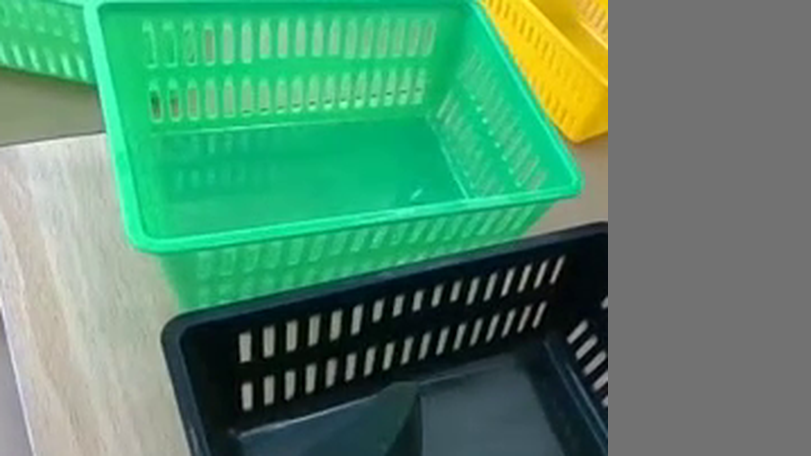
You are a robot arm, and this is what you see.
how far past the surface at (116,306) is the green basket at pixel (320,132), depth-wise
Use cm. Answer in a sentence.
How much farther the green basket at pixel (320,132) is than the surface at (116,306) from the camera: 4.4 cm.
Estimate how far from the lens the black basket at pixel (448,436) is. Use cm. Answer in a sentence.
The black basket at pixel (448,436) appears at a camera distance of 26.1 cm.
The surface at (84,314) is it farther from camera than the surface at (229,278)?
Yes.
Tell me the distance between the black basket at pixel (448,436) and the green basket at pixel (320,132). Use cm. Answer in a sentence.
The actual distance between the black basket at pixel (448,436) and the green basket at pixel (320,132) is close to 14.8 cm.
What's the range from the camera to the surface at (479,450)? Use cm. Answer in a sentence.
From where the picture was taken, the surface at (479,450) is about 25.8 cm away.
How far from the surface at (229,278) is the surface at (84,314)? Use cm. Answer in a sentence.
The distance of the surface at (84,314) from the surface at (229,278) is about 7.2 cm.
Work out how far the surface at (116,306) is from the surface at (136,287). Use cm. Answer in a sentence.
Measured point to point, the surface at (116,306) and the surface at (136,287) are 1.0 cm apart.
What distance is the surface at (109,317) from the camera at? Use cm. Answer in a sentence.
The surface at (109,317) appears at a camera distance of 29.2 cm.
